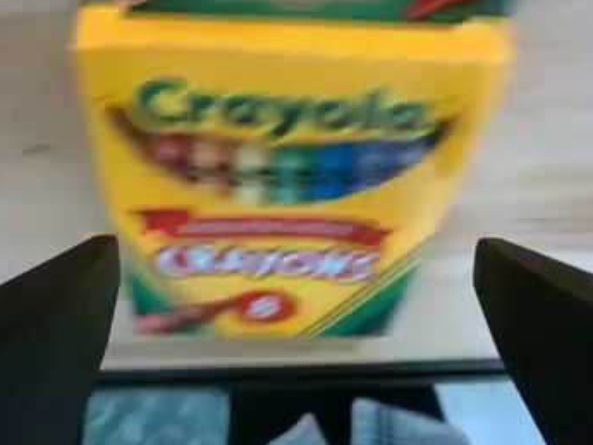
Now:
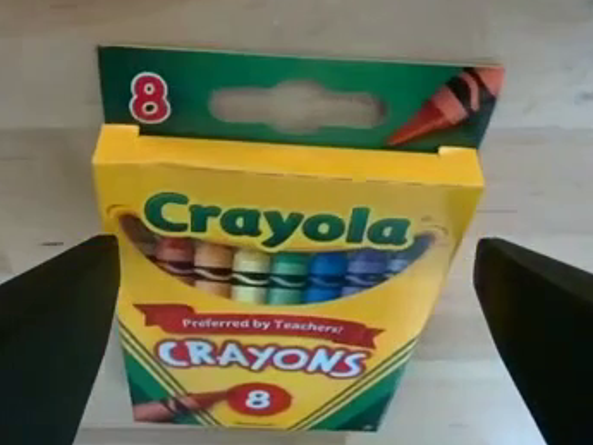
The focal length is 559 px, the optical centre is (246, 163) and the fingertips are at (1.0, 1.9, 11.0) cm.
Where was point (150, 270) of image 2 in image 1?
[145, 172]
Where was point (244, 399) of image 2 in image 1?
[250, 307]
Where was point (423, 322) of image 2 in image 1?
[438, 220]
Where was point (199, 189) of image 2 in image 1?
[194, 76]
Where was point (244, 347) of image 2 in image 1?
[249, 253]
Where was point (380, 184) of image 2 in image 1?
[396, 65]
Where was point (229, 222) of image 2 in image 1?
[230, 112]
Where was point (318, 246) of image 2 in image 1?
[327, 137]
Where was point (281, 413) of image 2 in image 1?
[288, 320]
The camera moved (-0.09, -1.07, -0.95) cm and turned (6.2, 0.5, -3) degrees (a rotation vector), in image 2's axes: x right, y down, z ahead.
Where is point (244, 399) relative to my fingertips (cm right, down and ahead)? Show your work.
In image 1: (250, 307)
Lens distortion: small
With the camera's turn undone = (250, 307) rotated by (-6.2, -0.5, 3) degrees = (236, 373)
Disparity in y = 373 − 399 = -26 px
Pixels from centre = 373 − 163 = 210 px
Depth = (focal length × move down − pixels from centre × move ahead) ÷ disparity = (559 × (-1.07) − 210 × (-0.95)) ÷ (-26) = (-598.13 − (-199.5)) ÷ (-26) = -398.63 ÷ (-26) = 15.3 cm
Right of the camera = (x − centre x) × depth ÷ focal length = (244 − 246) × 15.3 ÷ 559 = -0.1 cm
Down from the camera = (y − centre y) × depth ÷ focal length = (399 − 163) × 15.3 ÷ 559 = 6.5 cm
Offset = (right, down, depth) − fingertips = (-0.1, 6.5, 15.3) − (1.0, 1.9, 11.0) = (-1.1, 4.6, 4.3) cm
Would the fingertips close on that exact spot? no
